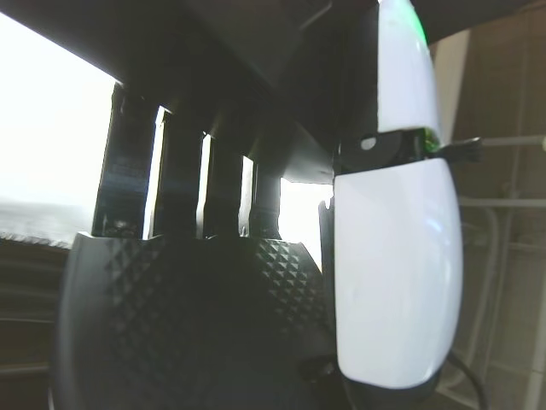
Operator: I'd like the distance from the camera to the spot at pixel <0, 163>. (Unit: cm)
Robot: Approximately 25.6 cm.
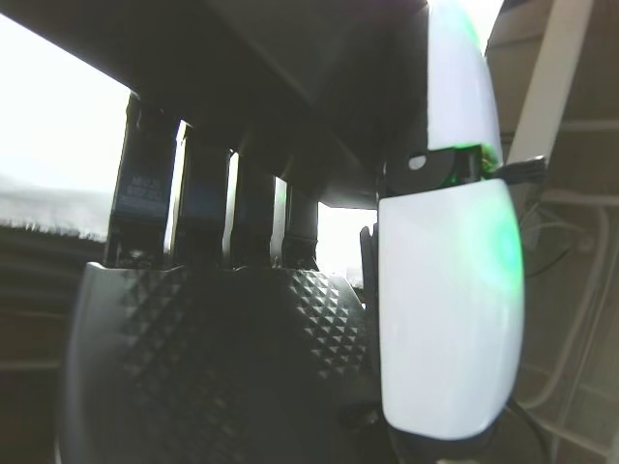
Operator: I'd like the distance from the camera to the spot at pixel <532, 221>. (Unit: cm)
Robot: Approximately 180.0 cm.
